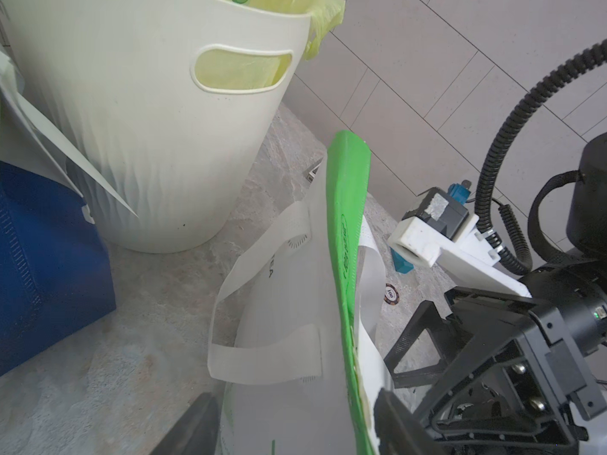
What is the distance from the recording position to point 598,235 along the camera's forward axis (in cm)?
18.3

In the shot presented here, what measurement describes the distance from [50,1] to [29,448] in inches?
12.53

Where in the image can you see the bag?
(282, 315)

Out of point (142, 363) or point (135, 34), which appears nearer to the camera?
point (135, 34)

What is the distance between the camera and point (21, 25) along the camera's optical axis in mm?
183

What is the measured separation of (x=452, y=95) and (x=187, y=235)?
0.529 metres

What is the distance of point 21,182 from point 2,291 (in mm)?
75

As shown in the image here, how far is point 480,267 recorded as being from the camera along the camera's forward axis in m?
0.187

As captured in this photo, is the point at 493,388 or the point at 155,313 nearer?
the point at 493,388

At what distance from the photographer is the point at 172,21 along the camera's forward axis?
170 millimetres

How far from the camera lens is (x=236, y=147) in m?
0.287

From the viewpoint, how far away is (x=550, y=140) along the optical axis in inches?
19.33

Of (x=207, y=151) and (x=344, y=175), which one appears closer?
(x=344, y=175)

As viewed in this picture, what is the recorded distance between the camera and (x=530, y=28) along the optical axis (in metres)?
0.459

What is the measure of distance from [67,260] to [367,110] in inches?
24.19

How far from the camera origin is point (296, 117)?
709 millimetres

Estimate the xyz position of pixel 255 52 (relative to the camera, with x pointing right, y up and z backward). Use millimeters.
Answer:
(-35, 117, -208)

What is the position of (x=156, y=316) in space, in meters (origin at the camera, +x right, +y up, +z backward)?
(-0.176, -0.100, -0.335)
